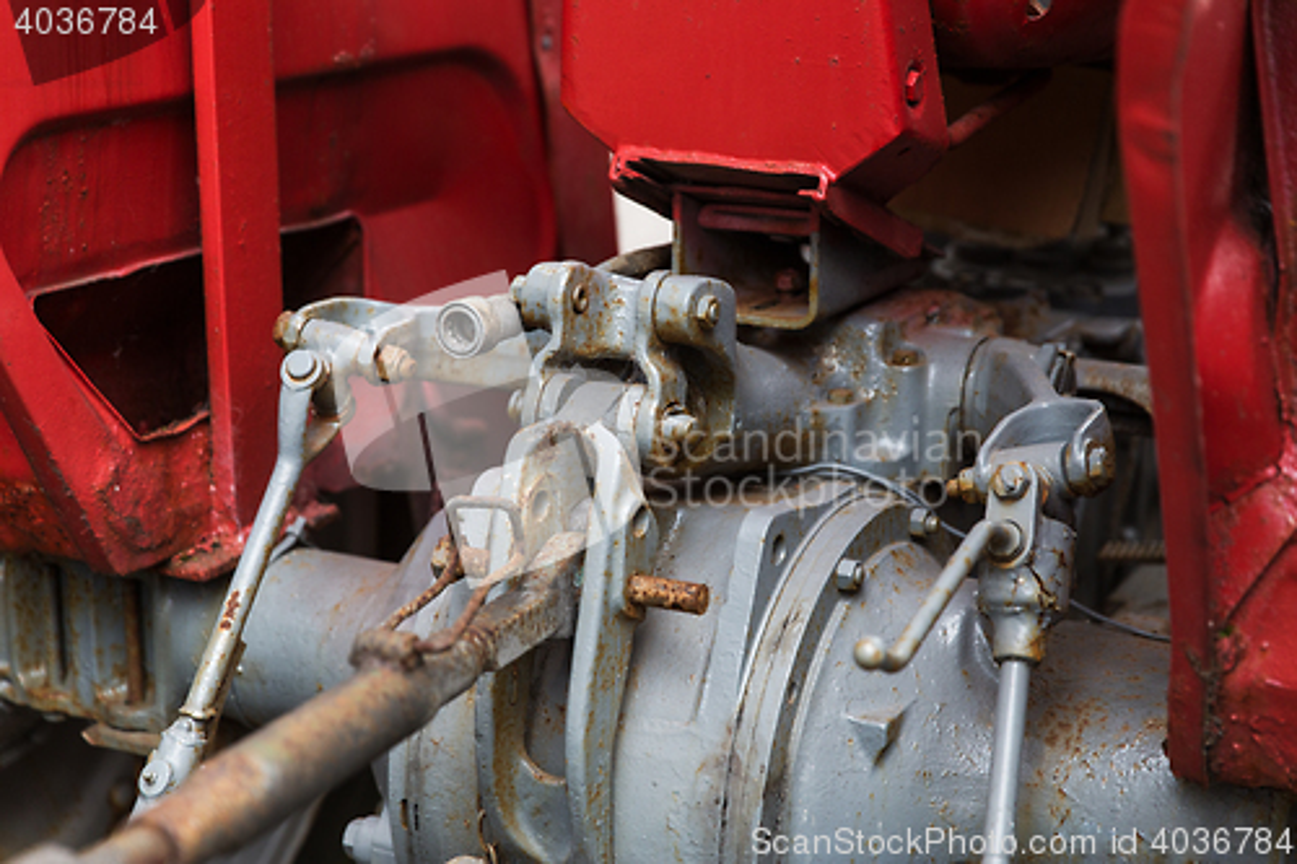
Depth estimate for the metal arm near (x=245, y=585), please. Measure in feet. 4.7 feet
Would a 0.1 feet slot accommodate the rusty bolt near (x=667, y=595) widthwise? yes
